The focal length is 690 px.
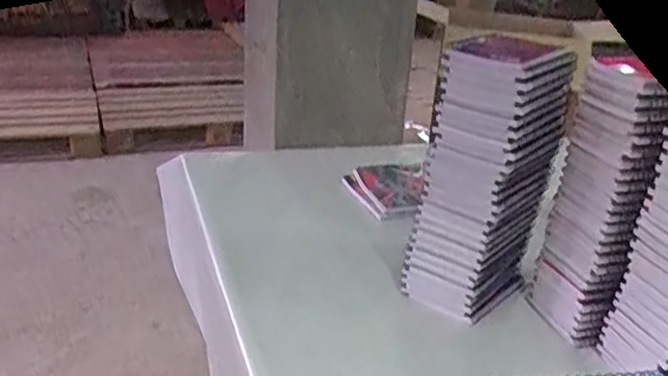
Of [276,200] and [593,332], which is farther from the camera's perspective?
[276,200]

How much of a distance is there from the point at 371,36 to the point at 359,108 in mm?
130

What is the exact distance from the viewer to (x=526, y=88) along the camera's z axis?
0.645 meters

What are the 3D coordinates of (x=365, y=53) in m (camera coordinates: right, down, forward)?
(0.056, -0.240, 1.243)

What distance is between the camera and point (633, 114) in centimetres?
62.0

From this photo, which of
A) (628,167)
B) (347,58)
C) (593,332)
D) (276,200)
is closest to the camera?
(628,167)

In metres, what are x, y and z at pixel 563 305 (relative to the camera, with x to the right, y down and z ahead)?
(0.234, 0.120, 0.709)

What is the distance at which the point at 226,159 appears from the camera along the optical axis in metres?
1.022

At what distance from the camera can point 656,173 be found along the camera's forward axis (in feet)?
1.987

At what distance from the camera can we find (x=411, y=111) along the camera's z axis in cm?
129.0

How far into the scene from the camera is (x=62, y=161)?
217.3cm

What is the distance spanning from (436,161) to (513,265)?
0.544 feet

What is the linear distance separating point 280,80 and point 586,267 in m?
0.705

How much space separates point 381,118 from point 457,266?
59.2cm

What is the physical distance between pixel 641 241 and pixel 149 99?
198.4 centimetres

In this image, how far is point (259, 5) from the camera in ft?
4.285

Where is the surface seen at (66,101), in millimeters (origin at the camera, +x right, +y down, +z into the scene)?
(-716, -233, 1863)

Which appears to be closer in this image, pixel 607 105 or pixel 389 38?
pixel 607 105

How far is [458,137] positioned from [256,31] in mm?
681

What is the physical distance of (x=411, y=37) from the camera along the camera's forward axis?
1247 mm

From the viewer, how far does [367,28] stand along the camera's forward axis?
1.233m

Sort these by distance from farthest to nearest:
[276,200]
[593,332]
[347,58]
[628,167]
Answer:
[347,58]
[276,200]
[593,332]
[628,167]

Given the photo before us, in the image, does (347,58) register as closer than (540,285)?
No
